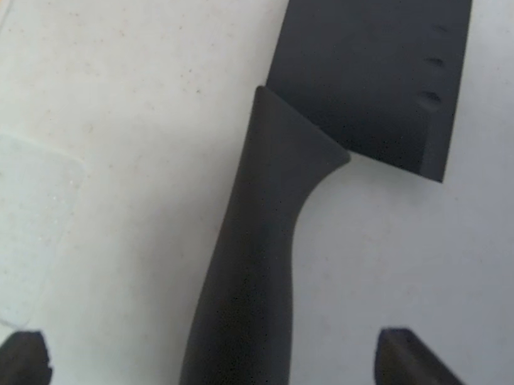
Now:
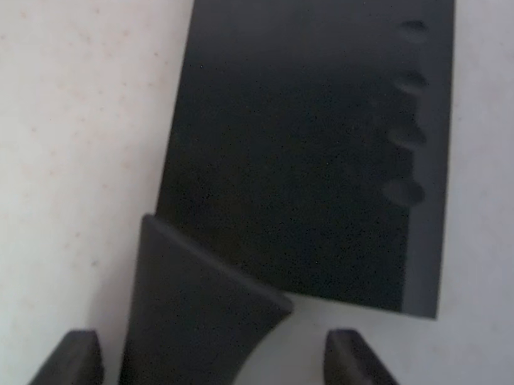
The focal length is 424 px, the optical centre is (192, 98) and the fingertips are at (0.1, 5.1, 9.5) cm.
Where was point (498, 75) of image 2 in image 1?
[488, 39]
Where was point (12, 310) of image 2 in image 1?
[139, 107]
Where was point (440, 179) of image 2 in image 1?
[453, 98]
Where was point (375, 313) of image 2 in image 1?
[401, 171]
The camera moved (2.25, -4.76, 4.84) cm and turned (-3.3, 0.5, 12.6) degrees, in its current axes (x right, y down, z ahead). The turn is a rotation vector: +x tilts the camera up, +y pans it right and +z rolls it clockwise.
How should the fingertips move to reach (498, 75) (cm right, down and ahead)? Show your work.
Match in image 1: (488, 39)
Lens distortion: small
With the camera's turn undone = (488, 39) rotated by (3.3, -0.5, -12.6) degrees = (464, -49)
Disparity in y = -49 - 75 = -124 px
Pixels from centre = -49 - 98 = -147 px
Depth = (focal length * move down - pixels from centre * move ahead) / disparity = (424 * (-4.76) - (-147) * 4.84) / (-124) = (-2018.24 - (-711.48)) / (-124) = -1306.76 / (-124) = 10.5 cm
Right of the camera = (x - centre x) * depth / focal length = (498 - 192) * 10.5 / 424 = 7.6 cm
Down from the camera = (y - centre y) * depth / focal length = (75 - 98) * 10.5 / 424 = -0.6 cm
Offset = (right, down, depth) - fingertips = (7.6, -0.6, 10.5) - (0.1, 5.1, 9.5) = (7.5, -5.7, 1.0) cm
If I closed now, would that point be between the fingertips? no
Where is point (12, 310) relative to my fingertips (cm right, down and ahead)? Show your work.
Match in image 1: (139, 107)
Lens distortion: small
With the camera's turn undone = (139, 107) rotated by (3.3, -0.5, -12.6) degrees = (136, 95)
Disparity in y = 95 - 310 = -215 px
Pixels from centre = 95 - 98 = -3 px
Depth = (focal length * move down - pixels from centre * move ahead) / disparity = (424 * (-4.76) - (-3) * 4.84) / (-215) = (-2018.24 - (-14.52)) / (-215) = -2003.72 / (-215) = 9.3 cm
Right of the camera: about -4.0 cm
Down from the camera: about 4.4 cm
Offset = (right, down, depth) - fingertips = (-4.0, 4.4, 9.3) - (0.1, 5.1, 9.5) = (-4.1, -0.7, -0.2) cm
If I closed now, would that point be between the fingertips? maybe
